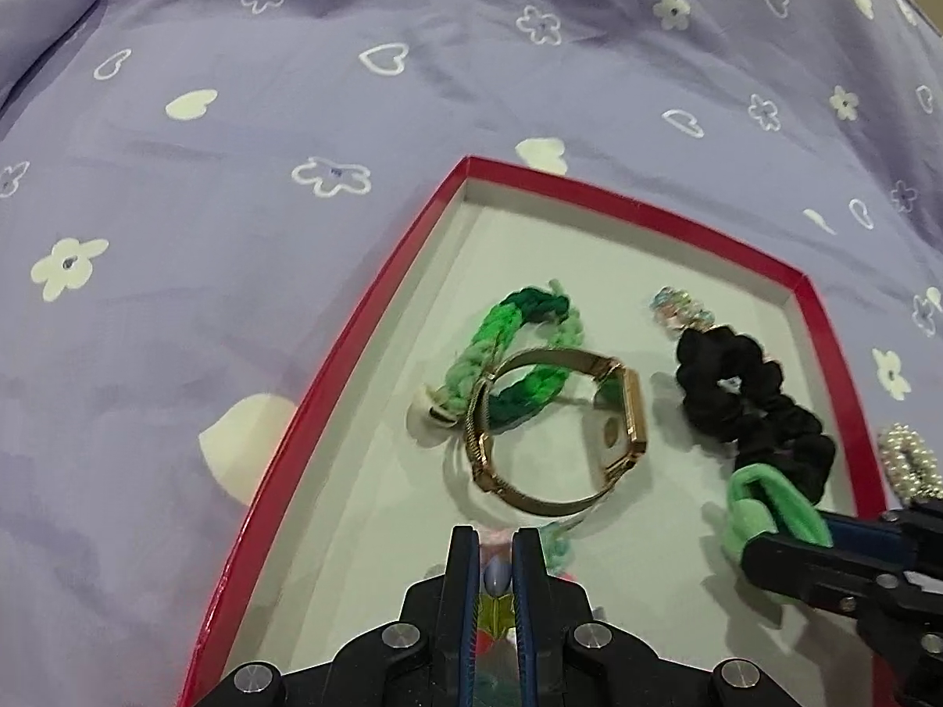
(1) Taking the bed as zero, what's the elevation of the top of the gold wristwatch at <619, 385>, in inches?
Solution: It reaches 1.1 in.
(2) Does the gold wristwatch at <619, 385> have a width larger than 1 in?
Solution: Yes
